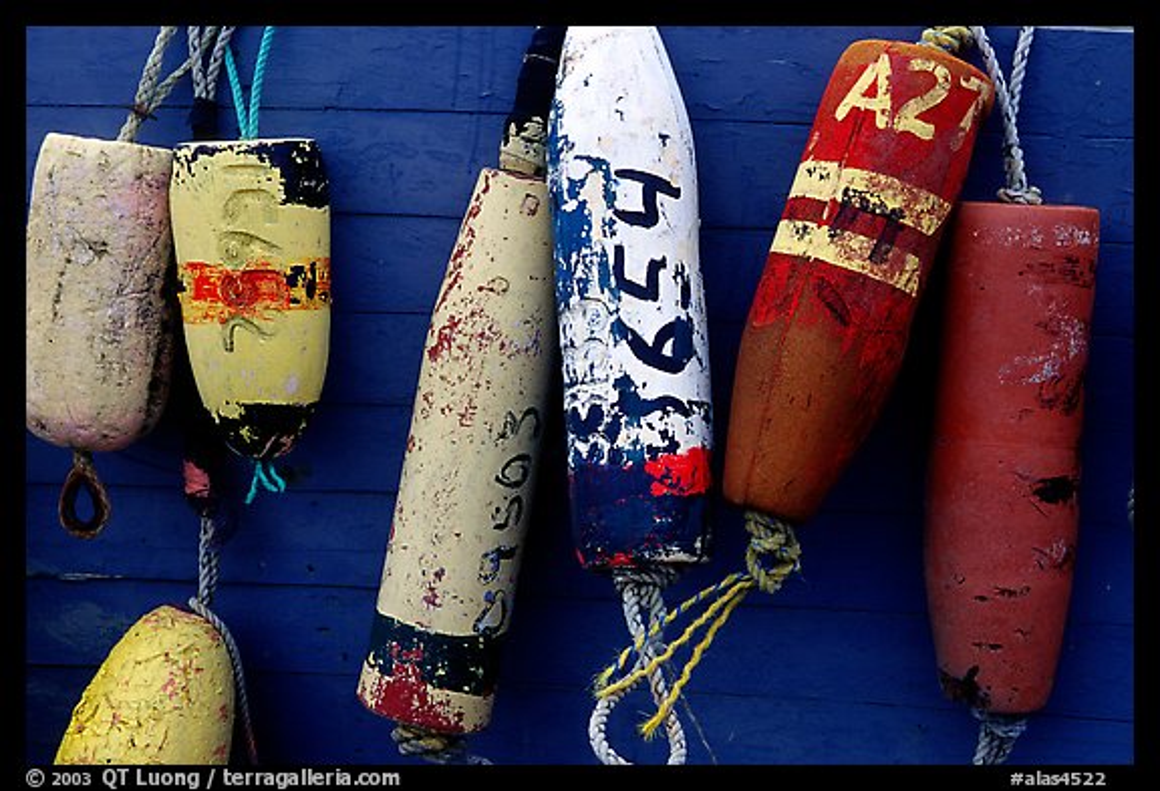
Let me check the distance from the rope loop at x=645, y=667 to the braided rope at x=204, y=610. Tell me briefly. Best guess: 0.39 m.
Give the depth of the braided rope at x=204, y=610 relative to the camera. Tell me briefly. I'd say 1.49 m.
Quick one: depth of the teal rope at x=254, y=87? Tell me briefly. Looks like 1.46 m.
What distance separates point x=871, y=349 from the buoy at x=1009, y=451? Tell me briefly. Around 0.14 m, point to point.
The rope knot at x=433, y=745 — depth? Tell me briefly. 1.39 m, roughly.
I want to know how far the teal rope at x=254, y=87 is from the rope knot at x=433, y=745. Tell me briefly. Looks like 0.56 m.
